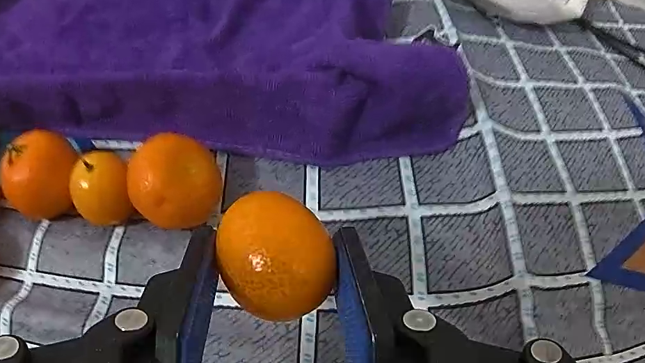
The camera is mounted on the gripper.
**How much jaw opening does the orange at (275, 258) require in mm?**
It measures about 29 millimetres.

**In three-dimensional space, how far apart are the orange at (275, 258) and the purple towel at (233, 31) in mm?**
I get 185 millimetres.

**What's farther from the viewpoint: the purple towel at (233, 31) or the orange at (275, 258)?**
It's the purple towel.

